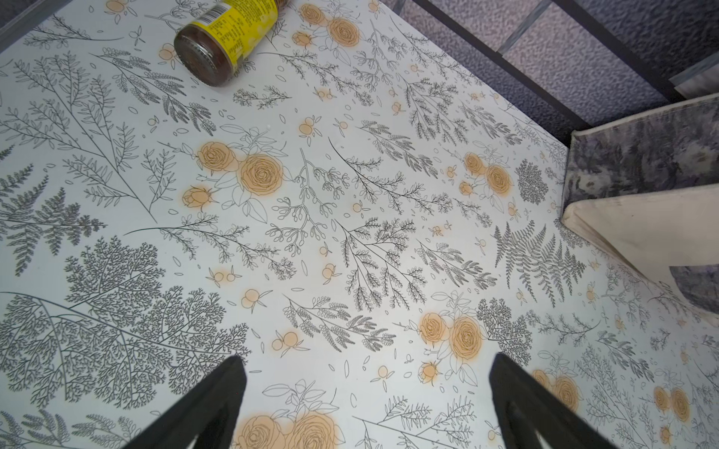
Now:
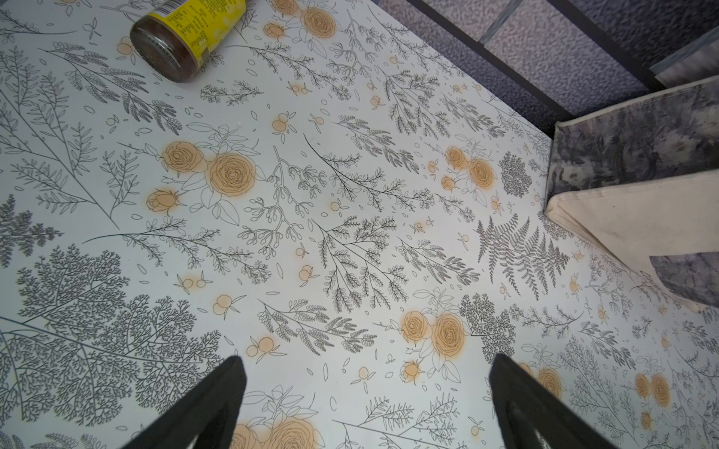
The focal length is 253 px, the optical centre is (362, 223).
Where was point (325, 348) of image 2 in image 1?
[346, 345]
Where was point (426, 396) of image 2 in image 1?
[443, 397]
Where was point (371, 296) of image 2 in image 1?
[391, 297]
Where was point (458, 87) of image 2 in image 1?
[476, 95]
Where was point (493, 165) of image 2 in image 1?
[510, 172]
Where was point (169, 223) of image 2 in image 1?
[202, 219]
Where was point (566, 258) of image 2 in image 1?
[583, 266]
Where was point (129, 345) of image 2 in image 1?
[164, 333]
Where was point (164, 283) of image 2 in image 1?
[197, 276]
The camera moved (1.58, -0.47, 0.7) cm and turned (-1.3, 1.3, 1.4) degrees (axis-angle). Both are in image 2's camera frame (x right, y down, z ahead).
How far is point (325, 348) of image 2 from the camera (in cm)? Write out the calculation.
Match in image 1: (346, 345)
Lens distortion: small, but non-square pixels can throw off triangulation
Estimated depth ≈ 22.2 cm
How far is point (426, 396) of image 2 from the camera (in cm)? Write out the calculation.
Match in image 1: (443, 397)
Lens distortion: small, but non-square pixels can throw off triangulation
Estimated depth ≈ 24.3 cm
